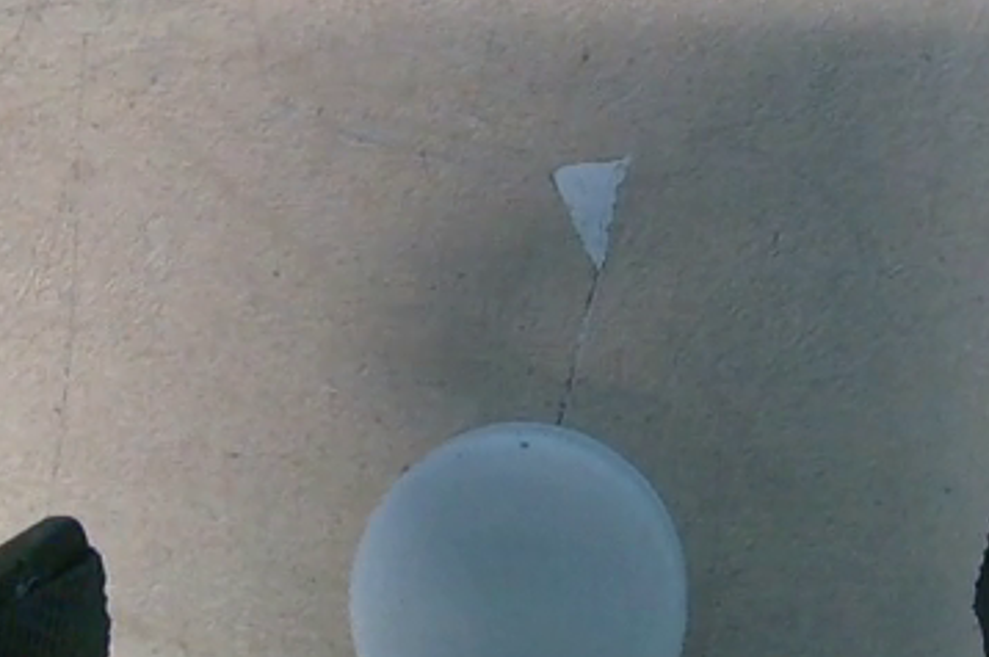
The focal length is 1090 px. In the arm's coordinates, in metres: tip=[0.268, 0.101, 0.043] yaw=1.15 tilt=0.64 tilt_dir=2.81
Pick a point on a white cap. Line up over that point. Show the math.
White cap: at (520, 594)
Where the gripper would land: (559, 533)
Offset right in the picture ≈ -0.005 m
Offset up in the picture ≈ -0.007 m
Picture right, in the arm's axes = (cos(yaw), sin(yaw)) = (cos(1.15), sin(1.15)) = (0.408, 0.913)
Picture up, in the arm's axes = (-sin(yaw), cos(yaw)) = (-0.913, 0.408)
Move = offset right × picture right + offset up × picture up = -0.005 × (0.408, 0.913) + (-0.007) × (-0.913, 0.408) = (0.004, -0.007) m
New position = tip + move = (0.268, 0.101) + (0.004, -0.007) = (0.272, 0.094) m
Distance to move = √(0.004² + (-0.007)²) = 0.008 m
Lined up before moving (within 0.02 m)? 0.008 < 0.02, so yes
